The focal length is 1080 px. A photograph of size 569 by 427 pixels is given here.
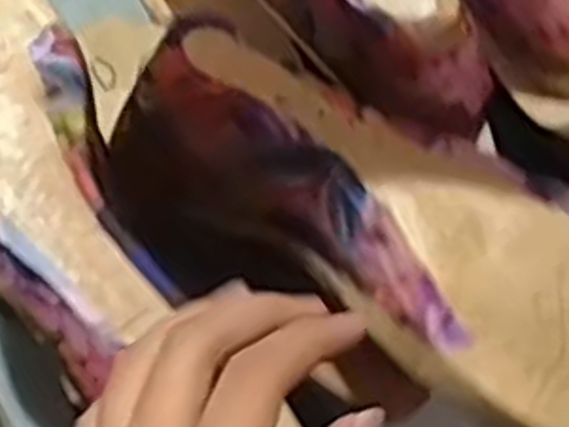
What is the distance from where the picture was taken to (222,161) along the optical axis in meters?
0.43

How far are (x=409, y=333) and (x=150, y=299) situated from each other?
93mm

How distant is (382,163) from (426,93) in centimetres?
5.1

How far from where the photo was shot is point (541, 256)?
40.1 centimetres

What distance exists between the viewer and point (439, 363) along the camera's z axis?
15.08 inches

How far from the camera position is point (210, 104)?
41.2 cm

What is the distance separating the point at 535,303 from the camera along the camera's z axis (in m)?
0.40

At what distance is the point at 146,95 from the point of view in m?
0.43

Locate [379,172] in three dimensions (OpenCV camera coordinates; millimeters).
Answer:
(35, -15, 405)

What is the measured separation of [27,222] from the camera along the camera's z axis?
0.39 metres

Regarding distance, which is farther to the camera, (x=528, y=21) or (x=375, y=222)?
(x=528, y=21)

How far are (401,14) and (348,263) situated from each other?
0.10 metres

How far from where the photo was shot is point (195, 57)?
415 mm

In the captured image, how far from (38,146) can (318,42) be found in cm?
14.0

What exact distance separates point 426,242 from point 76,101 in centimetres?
14.0

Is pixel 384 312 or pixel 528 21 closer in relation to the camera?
pixel 384 312

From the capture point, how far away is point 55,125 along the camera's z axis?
0.40 meters

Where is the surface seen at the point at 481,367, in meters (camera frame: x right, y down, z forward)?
(0.068, 0.054, 0.380)

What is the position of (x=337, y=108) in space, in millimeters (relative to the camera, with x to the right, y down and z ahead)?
(20, -40, 413)

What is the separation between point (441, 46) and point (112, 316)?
6.38 inches

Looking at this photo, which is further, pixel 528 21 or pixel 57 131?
pixel 528 21
